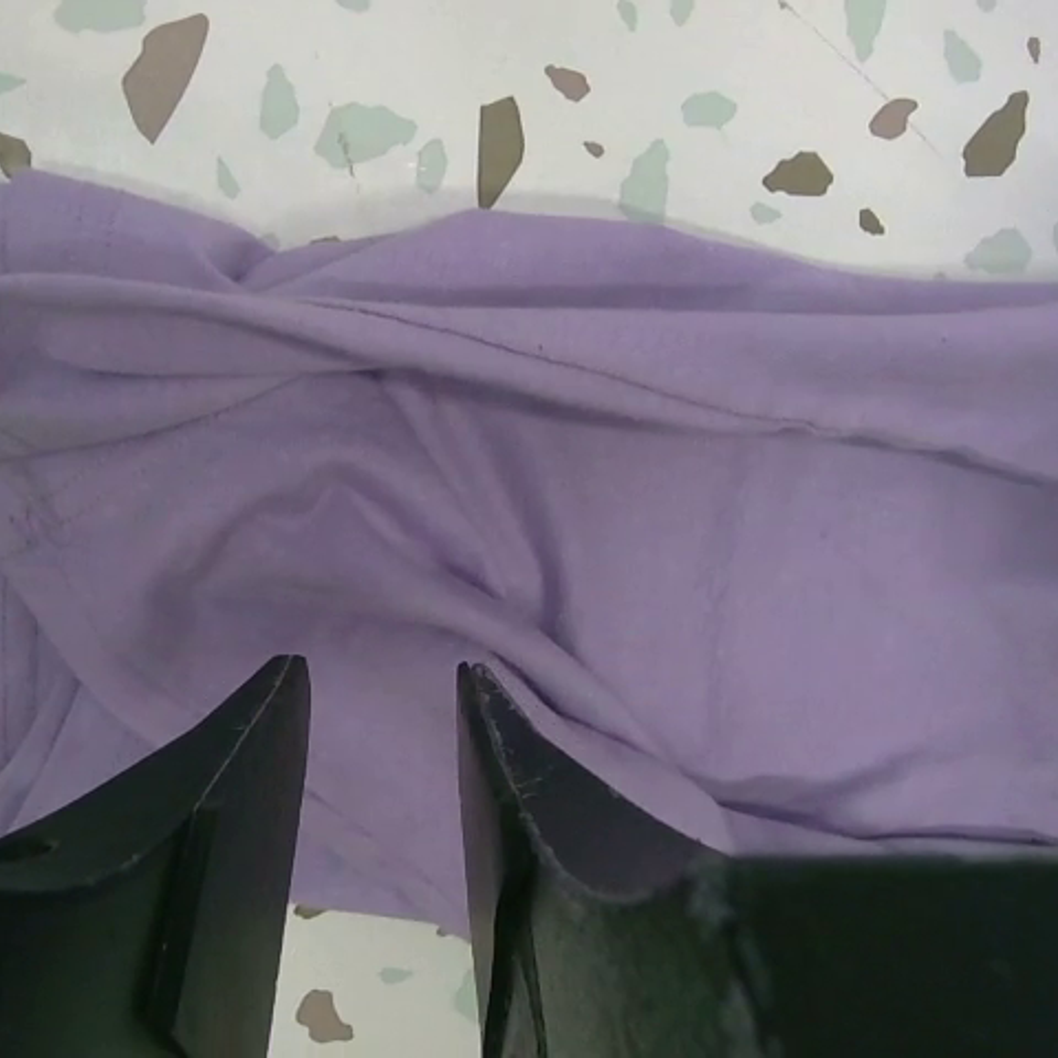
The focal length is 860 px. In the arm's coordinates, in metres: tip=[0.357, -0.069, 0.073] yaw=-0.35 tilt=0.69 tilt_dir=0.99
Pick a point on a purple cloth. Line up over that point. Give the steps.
Purple cloth: pixel (763, 516)
Where the gripper would land: (348, 607)
Error right in the image ≈ 0.112 m
Error up in the image ≈ 0.017 m
Image right, in the arm's axes = (cos(yaw), sin(yaw)) = (cos(-0.35), sin(-0.35)) = (0.939, -0.343)
Image up, in the arm's axes = (-sin(yaw), cos(yaw)) = (0.343, 0.939)
Move = error right × image right + error up × image up = 0.112 × (0.939, -0.343) + 0.017 × (0.343, 0.939) = (0.111, -0.022) m
Target = tip + move = (0.357, -0.069) + (0.111, -0.022) = (0.468, -0.091) m
Length of the move = √(0.111² + (-0.022)²) = 0.113 m
Lined up to begin with (within 0.02 m)? 0.113 ≥ 0.02, so no
